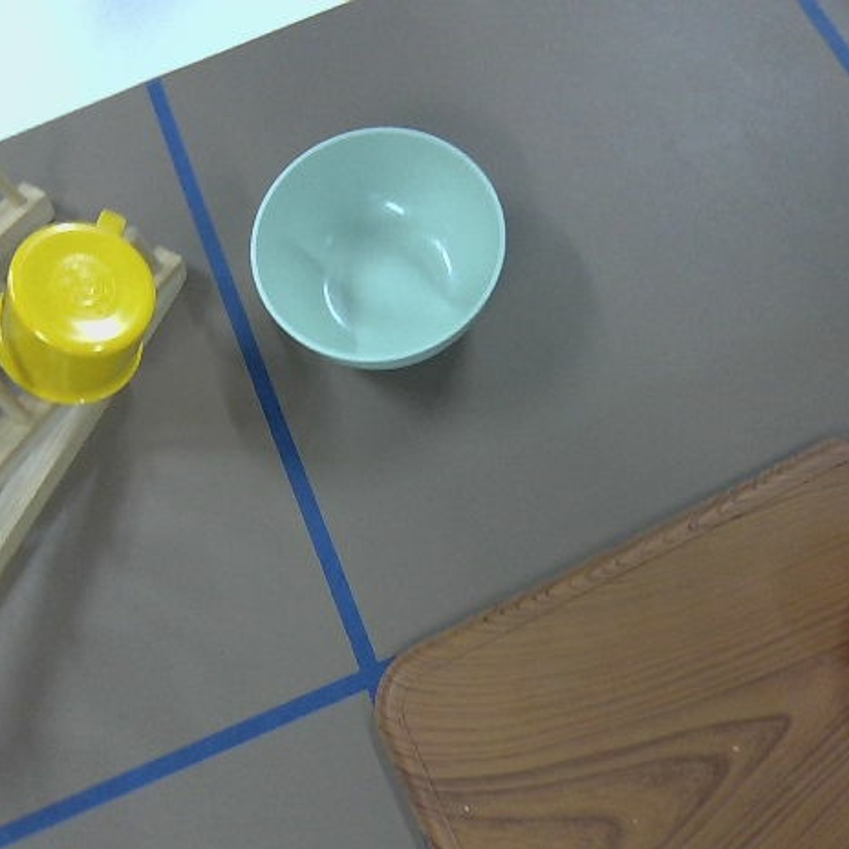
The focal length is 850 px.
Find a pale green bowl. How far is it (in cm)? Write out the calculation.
Pixel: (377, 246)
Opposite edges: (323, 353), (432, 135)
Size in pixels = sqrt((432 - 323)^2 + (353 - 135)^2) = 244 px
True size: about 13.2 cm
Distance from the camera = focal length * true size / size in pixels = 850 * 13.2 / 244 = 46.0 cm
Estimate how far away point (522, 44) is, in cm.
54.4
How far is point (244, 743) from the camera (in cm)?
43.9
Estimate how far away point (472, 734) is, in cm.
42.1
